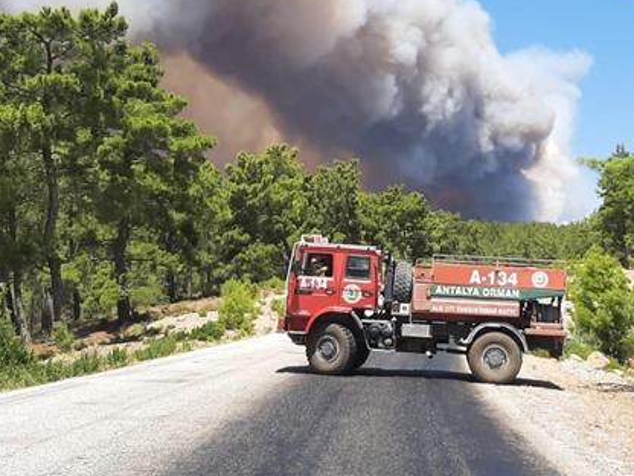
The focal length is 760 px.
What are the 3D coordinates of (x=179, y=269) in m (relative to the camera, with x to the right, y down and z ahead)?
(-10.62, 2.36, 61.35)

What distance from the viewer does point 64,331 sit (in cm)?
3769

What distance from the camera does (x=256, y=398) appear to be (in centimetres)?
1398

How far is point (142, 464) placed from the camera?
894cm

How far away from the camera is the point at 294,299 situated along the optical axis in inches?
723

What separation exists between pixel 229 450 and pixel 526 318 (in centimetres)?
1005

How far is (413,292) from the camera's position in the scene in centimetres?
1805

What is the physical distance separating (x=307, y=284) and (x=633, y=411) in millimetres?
7829

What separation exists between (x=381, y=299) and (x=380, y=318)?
0.44 meters

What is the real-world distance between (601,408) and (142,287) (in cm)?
4470

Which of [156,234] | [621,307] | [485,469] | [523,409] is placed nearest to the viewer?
[485,469]

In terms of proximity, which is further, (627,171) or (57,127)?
(57,127)

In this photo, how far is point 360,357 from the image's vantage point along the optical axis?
1841cm

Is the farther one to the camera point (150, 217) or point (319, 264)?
point (150, 217)

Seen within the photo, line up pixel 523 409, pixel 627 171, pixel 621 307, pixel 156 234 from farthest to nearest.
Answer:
pixel 156 234, pixel 621 307, pixel 627 171, pixel 523 409

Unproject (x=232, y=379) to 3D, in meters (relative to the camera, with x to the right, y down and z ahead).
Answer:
(-1.80, 3.05, 17.14)

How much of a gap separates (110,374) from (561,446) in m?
11.9

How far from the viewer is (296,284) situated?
725 inches

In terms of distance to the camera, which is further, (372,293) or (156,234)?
(156,234)

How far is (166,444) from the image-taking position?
998cm

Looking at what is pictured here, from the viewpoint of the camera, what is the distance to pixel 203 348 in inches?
1183

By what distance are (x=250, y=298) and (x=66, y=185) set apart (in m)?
12.1

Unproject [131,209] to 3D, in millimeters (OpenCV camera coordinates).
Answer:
(-10391, -1663, 44661)
